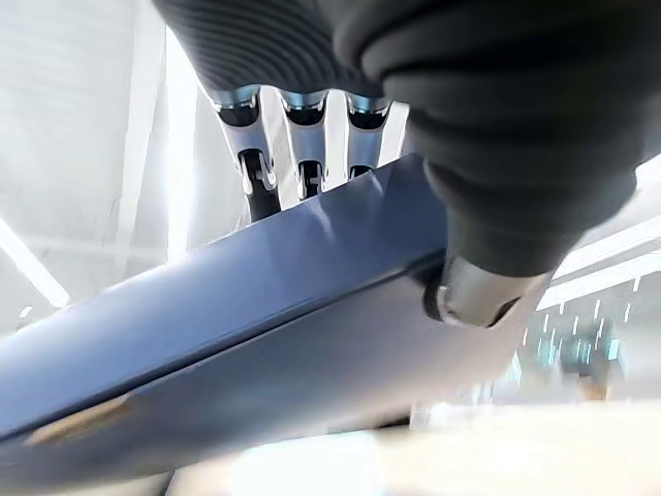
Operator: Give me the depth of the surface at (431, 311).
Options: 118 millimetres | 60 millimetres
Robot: 118 millimetres
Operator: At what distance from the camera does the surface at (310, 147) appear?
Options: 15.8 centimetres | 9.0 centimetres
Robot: 15.8 centimetres
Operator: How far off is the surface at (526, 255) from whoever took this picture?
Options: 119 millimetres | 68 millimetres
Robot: 68 millimetres
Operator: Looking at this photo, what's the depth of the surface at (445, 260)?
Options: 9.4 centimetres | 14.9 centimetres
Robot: 9.4 centimetres
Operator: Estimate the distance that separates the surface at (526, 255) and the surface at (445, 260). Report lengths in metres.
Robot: 0.027 metres
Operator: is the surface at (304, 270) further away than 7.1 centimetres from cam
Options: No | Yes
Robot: Yes
